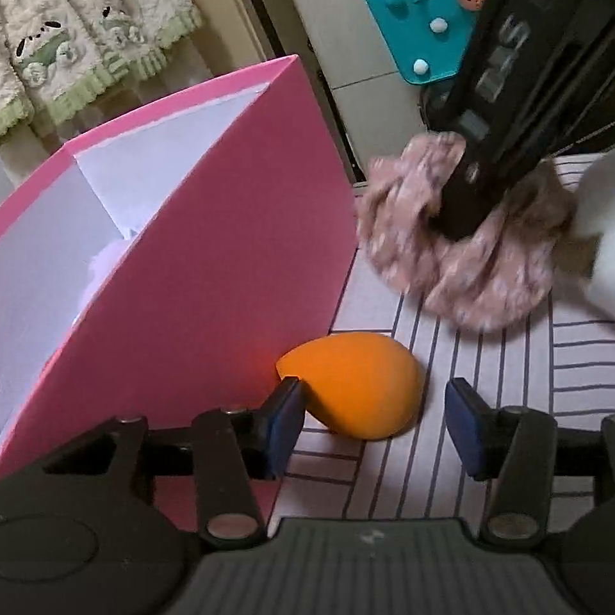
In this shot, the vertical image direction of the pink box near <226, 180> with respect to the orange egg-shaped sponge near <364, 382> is up.
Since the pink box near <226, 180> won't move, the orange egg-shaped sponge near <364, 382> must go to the left in the image to meet it.
